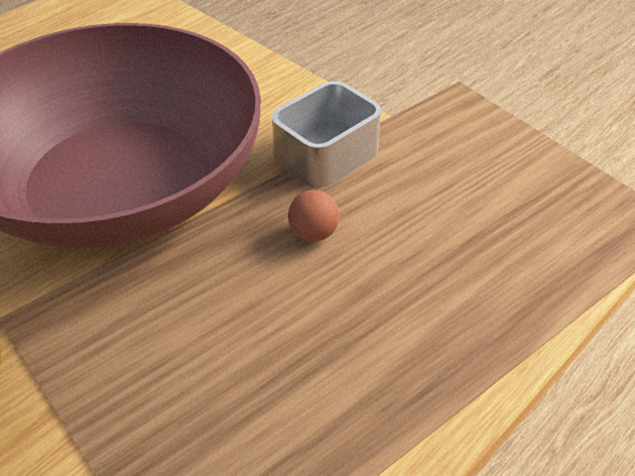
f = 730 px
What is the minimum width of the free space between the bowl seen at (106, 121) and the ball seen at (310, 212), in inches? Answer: 1.8
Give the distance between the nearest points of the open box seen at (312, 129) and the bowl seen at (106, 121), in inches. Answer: 0.6
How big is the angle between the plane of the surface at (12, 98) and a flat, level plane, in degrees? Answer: 56
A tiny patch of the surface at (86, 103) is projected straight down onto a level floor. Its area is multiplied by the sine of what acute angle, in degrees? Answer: 47
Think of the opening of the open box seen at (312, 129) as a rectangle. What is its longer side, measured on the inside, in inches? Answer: 2.9
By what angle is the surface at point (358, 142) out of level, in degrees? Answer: 90
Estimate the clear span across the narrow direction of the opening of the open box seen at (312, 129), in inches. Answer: 2.3
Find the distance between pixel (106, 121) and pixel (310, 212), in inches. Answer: 9.5
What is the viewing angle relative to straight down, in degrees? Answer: 43
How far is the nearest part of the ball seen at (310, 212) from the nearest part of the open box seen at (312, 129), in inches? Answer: 1.3
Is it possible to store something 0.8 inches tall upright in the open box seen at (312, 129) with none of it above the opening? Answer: yes
